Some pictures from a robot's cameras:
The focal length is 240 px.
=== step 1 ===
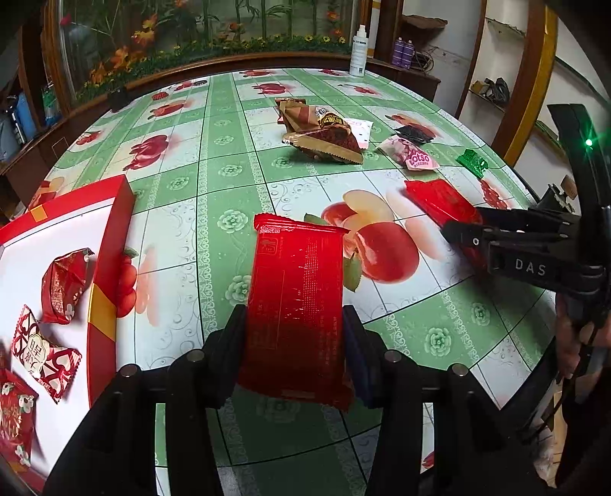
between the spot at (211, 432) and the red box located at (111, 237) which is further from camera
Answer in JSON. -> {"value": "red box located at (111, 237)"}
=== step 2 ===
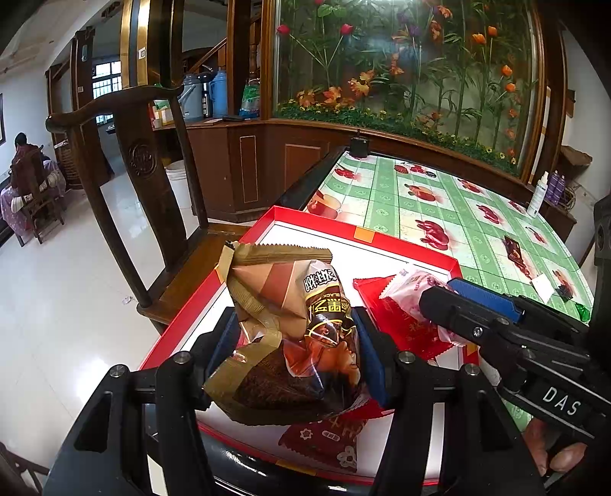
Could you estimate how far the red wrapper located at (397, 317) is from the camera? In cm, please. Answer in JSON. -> {"value_cm": 17.4}
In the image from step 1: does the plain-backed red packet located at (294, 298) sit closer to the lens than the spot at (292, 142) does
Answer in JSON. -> {"value": true}
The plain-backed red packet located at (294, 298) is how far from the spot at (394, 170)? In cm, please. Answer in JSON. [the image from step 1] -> {"value_cm": 18.3}
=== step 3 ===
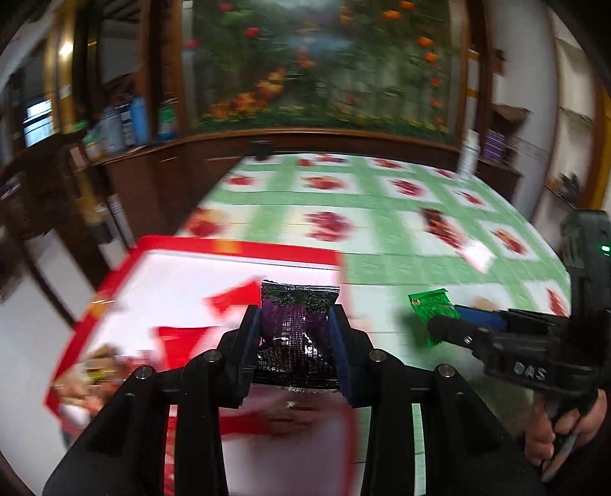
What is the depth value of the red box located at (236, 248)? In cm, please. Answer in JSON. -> {"value_cm": 27.3}
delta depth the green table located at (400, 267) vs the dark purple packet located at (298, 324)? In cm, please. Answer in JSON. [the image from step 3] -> {"value_cm": 16.5}
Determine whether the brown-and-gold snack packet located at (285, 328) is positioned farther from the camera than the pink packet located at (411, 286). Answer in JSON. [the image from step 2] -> {"value": false}
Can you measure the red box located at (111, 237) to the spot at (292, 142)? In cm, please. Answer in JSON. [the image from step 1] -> {"value_cm": 16.2}
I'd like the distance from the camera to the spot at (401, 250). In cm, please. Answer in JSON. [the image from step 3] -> {"value_cm": 30.9}
